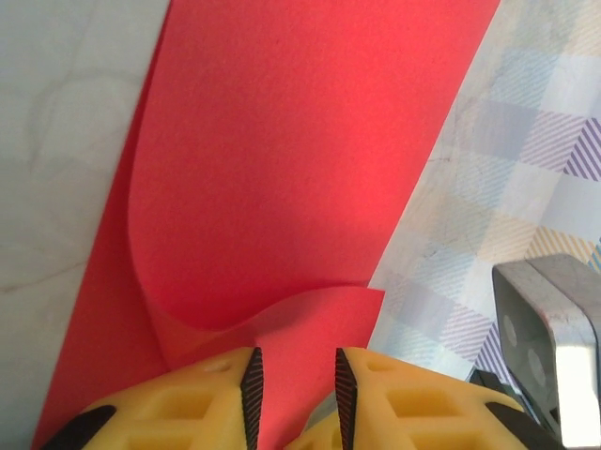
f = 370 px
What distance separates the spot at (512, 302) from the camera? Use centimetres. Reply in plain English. The spot at (512, 302) appears at a camera distance of 11.4 cm.
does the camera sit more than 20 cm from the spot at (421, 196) No
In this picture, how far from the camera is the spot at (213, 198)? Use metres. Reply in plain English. The spot at (213, 198) appears at a camera distance of 0.067 m.
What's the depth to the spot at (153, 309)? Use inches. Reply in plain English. The estimated depth of the spot at (153, 309) from the camera is 2.6 in.
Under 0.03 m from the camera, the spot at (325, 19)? No
